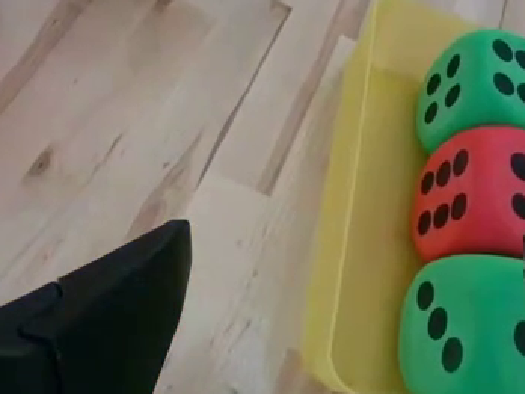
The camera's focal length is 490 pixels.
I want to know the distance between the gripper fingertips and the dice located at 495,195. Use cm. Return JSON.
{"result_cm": 18.6}
